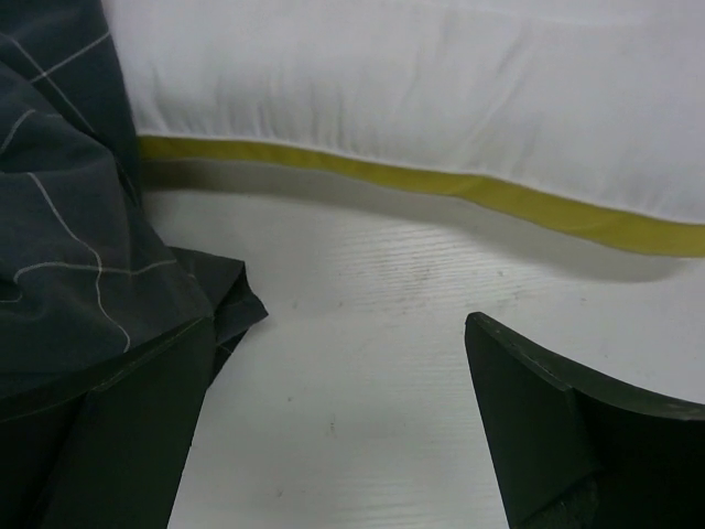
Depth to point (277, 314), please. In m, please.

Roughly 0.305 meters.

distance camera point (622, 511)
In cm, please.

Its depth is about 6.6 centimeters.

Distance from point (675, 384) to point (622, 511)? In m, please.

Roughly 0.278 meters in a straight line.

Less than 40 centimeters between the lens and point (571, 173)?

yes

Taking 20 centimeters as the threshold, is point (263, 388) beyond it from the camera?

yes

